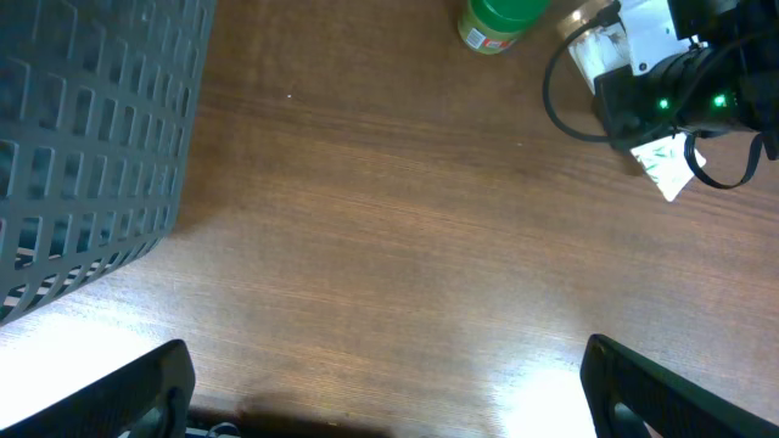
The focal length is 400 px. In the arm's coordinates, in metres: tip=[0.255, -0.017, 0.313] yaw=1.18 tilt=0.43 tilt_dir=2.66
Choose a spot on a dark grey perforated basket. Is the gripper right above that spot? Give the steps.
Dark grey perforated basket: pixel (104, 56)
Spot straight below the gripper: (377, 243)
Offset right in the image ≈ -0.163 m
Offset up in the image ≈ 0.124 m
Image right, in the arm's axes = (cos(yaw), sin(yaw)) = (cos(1.18), sin(1.18)) = (0.381, 0.925)
Image up, in the arm's axes = (-sin(yaw), cos(yaw)) = (-0.925, 0.381)
Move = offset right × image right + offset up × image up = -0.163 × (0.381, 0.925) + 0.124 × (-0.925, 0.381) = (-0.177, -0.104) m
Target = tip + move = (0.255, -0.017) + (-0.177, -0.104) = (0.078, -0.121) m
Distance to move = √((-0.177)² + (-0.104)²) = 0.205 m
Lined up (within 0.02 m)? 0.205 ≥ 0.02, so no
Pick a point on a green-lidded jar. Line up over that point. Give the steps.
Green-lidded jar: pixel (496, 20)
Spot straight below the gripper: (377, 243)
Offset right in the image ≈ 0.101 m
Offset up in the image ≈ 0.203 m
Image right, in the arm's axes = (cos(yaw), sin(yaw)) = (cos(1.18), sin(1.18)) = (0.381, 0.925)
Image up, in the arm's axes = (-sin(yaw), cos(yaw)) = (-0.925, 0.381)
Move = offset right × image right + offset up × image up = 0.101 × (0.381, 0.925) + 0.203 × (-0.925, 0.381) = (-0.149, 0.171) m
Target = tip + move = (0.255, -0.017) + (-0.149, 0.171) = (0.106, 0.154) m
Distance to move = √((-0.149)² + 0.171²) = 0.227 m
Lined up before the move (within 0.02 m)? 0.227 ≥ 0.02, so no
